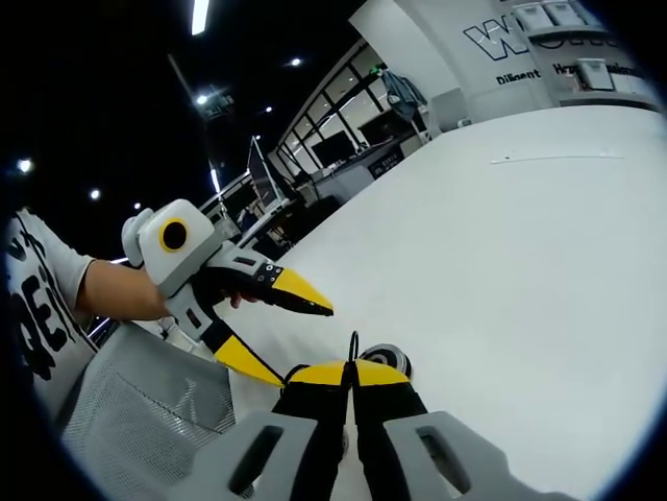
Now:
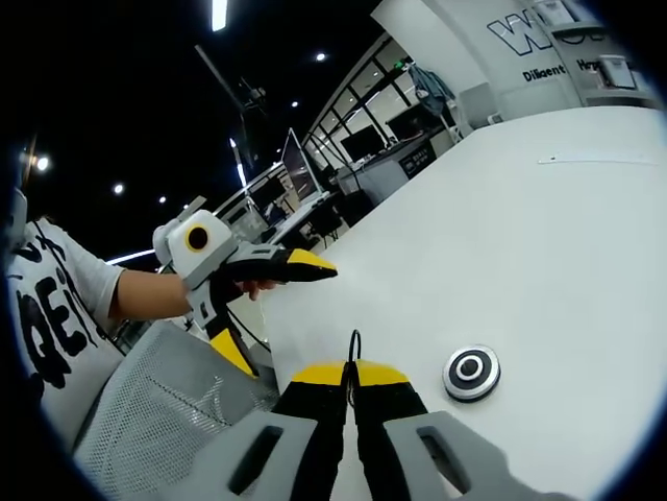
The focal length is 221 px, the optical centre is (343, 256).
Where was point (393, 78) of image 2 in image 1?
[367, 84]
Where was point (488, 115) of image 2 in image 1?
[458, 119]
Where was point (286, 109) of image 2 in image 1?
[259, 114]
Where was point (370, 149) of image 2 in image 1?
[341, 155]
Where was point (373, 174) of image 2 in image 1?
[342, 180]
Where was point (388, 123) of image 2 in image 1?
[360, 129]
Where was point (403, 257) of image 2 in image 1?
[346, 260]
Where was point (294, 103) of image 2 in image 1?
[268, 108]
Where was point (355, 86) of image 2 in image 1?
[330, 91]
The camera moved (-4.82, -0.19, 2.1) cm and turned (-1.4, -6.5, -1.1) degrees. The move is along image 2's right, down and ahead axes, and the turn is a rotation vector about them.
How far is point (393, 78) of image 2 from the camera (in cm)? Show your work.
Match in image 1: (367, 84)
Lens distortion: too large to triangulate
Estimated depth: about 256.0 cm
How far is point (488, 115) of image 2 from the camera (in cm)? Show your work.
Match in image 1: (458, 119)
Lens distortion: too large to triangulate
Estimated depth: about 142.5 cm
